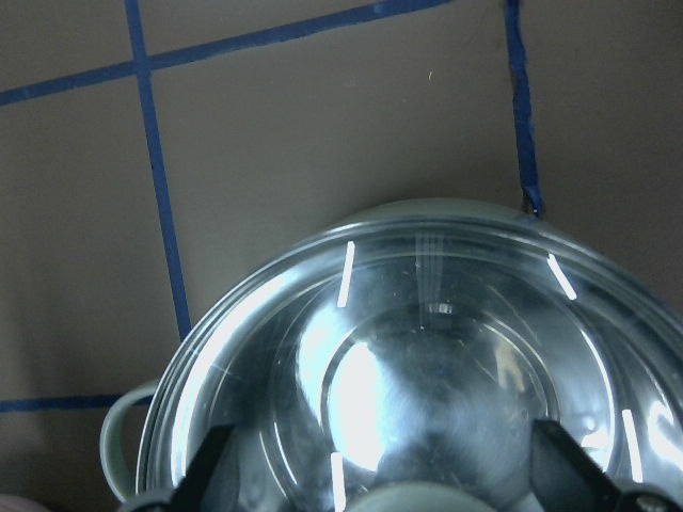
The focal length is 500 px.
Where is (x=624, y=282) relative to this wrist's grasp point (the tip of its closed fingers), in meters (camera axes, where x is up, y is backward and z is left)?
(0.049, -0.013, -0.086)

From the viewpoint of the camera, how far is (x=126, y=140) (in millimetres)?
349

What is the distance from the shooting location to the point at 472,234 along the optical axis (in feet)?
0.604

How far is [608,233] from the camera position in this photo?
11.48 inches

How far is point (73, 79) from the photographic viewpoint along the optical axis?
352 millimetres

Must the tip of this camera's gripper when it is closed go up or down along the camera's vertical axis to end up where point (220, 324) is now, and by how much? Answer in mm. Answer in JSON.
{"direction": "up", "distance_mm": 29}

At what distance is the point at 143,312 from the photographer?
0.362m

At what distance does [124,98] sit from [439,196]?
228mm

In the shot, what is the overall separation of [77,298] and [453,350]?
10.96 inches

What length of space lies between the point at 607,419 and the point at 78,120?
387 mm

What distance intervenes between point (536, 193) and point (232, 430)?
0.231m

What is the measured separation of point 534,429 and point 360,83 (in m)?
0.235

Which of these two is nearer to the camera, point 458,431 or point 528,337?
point 528,337

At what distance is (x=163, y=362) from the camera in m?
0.364

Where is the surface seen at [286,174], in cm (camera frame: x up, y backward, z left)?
(5.4, -32.8, 3.8)

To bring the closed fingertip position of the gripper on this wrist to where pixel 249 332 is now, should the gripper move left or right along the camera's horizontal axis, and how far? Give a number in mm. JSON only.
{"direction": "left", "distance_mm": 53}

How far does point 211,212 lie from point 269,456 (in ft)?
0.538

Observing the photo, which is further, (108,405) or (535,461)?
(108,405)

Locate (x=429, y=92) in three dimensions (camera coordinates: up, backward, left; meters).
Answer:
(0.100, -0.304, -0.052)

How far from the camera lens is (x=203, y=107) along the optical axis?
335mm

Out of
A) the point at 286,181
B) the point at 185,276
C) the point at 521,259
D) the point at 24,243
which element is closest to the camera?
the point at 521,259

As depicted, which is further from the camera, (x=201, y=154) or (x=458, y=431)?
(x=201, y=154)

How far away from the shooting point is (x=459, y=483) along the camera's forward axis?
0.288 meters

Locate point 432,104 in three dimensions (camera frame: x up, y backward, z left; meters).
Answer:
(0.093, -0.304, -0.054)

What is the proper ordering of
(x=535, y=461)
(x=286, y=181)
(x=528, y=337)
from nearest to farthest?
(x=535, y=461) < (x=528, y=337) < (x=286, y=181)

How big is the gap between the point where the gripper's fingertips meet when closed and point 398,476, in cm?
15.5

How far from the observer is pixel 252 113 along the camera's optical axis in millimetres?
328
